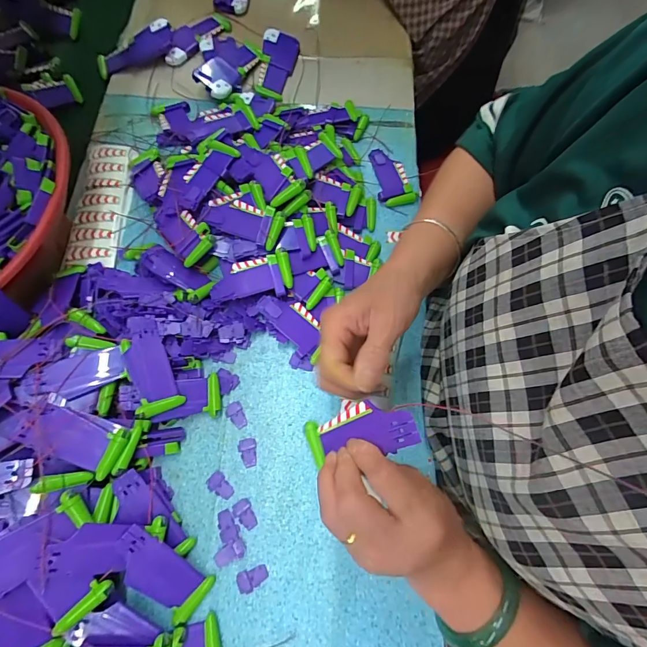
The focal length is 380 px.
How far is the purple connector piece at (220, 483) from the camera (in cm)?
36.0
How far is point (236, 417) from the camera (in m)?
0.38
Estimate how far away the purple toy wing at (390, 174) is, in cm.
49.2
